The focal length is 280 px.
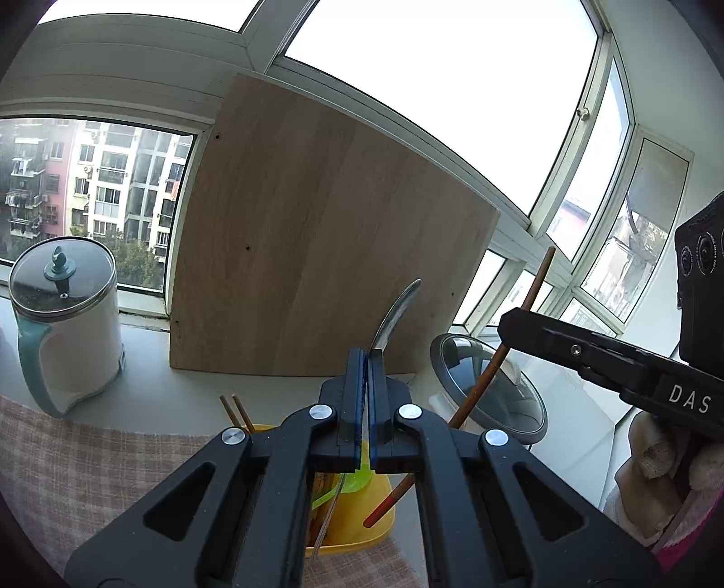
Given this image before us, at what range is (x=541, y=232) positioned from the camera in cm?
77.3

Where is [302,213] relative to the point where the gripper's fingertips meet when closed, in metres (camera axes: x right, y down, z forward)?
(-0.077, -0.127, 0.215)

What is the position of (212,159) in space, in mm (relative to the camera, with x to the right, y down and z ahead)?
(-172, -144, 261)

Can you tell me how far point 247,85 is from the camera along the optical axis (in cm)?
23.8

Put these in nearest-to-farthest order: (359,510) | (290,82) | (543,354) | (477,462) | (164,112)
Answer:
1. (477,462)
2. (543,354)
3. (359,510)
4. (164,112)
5. (290,82)

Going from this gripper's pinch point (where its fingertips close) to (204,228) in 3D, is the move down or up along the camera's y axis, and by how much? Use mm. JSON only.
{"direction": "up", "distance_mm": 103}

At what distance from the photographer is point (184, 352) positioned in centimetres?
33.7

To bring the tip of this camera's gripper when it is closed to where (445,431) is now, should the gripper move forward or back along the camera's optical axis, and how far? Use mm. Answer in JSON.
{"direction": "back", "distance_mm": 62}

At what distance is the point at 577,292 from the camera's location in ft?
3.935

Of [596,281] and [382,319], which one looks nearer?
[382,319]

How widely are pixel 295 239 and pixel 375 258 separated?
134mm

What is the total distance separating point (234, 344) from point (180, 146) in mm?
307

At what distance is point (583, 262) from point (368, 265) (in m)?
1.384

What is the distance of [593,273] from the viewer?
1.175 m

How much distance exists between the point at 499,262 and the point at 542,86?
0.600m

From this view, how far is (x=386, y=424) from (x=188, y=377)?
0.387 metres

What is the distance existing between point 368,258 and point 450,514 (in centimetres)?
39.2

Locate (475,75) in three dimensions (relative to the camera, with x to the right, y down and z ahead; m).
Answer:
(0.249, -0.464, 0.448)

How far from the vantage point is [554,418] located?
28.06 inches

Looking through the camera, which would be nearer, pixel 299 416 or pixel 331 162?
pixel 299 416

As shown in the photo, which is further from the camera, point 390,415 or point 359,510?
point 359,510

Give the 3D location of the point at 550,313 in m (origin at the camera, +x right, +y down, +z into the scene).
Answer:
(1.041, 0.153, 1.291)

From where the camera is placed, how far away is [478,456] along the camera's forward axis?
6.3 cm

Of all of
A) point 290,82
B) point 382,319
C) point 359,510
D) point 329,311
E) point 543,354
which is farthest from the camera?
point 382,319

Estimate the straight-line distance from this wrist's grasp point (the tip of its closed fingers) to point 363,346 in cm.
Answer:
37.9

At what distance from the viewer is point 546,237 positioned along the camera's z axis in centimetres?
83.0

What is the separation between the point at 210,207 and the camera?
28.4cm
